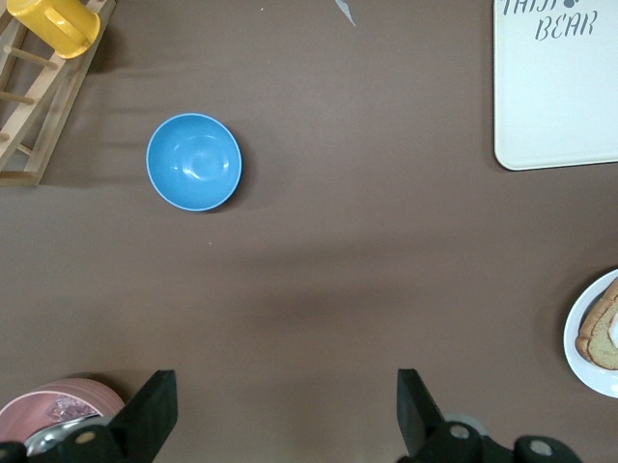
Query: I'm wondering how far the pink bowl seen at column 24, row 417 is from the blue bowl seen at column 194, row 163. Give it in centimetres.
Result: 49.7 centimetres
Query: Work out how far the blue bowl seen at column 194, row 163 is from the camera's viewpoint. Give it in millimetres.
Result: 558 millimetres
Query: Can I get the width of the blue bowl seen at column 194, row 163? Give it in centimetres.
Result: 13.1 centimetres
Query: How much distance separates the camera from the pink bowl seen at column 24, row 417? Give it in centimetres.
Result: 60.1 centimetres
